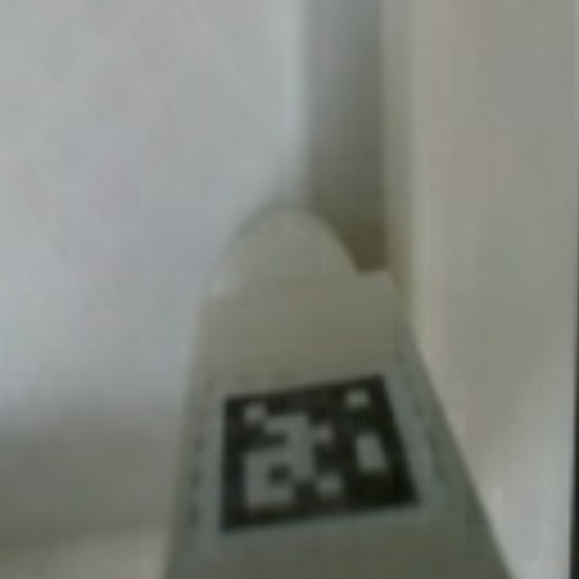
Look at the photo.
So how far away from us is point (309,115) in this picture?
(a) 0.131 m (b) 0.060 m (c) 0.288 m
a
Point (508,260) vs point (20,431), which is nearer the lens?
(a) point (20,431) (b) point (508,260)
b
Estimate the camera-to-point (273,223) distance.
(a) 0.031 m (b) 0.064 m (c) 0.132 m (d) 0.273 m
c
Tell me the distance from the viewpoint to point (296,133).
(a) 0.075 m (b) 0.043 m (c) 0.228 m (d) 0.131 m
d
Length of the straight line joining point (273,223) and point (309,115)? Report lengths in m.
0.013 m
